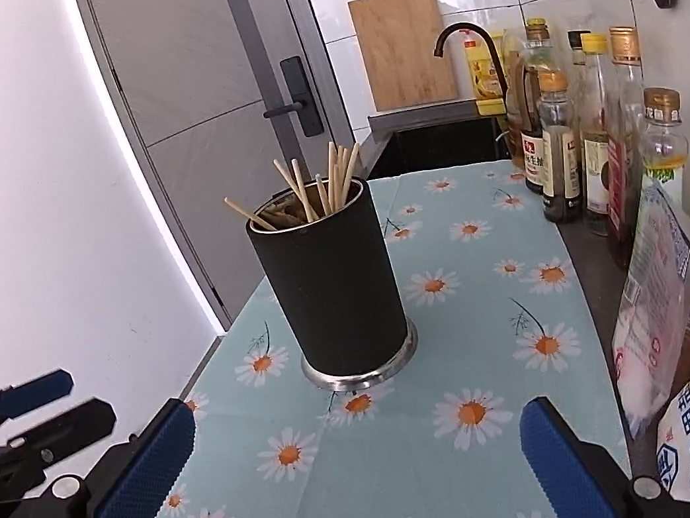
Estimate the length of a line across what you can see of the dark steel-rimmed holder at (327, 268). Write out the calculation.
True size ~ 9.8 cm
Opposite edges: (284, 313), (392, 270)
Size in pixels = sqrt((392 - 284)**2 + (313 - 270)**2) = 116 px
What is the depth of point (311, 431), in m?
0.34
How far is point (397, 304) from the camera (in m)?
0.37
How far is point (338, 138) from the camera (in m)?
1.28
